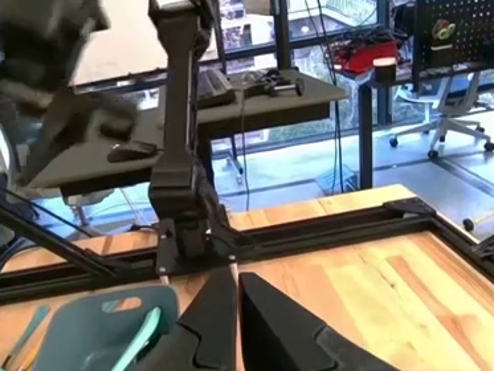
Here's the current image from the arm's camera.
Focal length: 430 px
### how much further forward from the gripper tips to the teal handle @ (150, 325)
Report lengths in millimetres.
321 mm

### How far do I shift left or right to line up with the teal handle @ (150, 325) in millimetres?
Left: 74 mm

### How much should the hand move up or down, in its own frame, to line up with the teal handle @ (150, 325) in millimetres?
Down: 239 mm

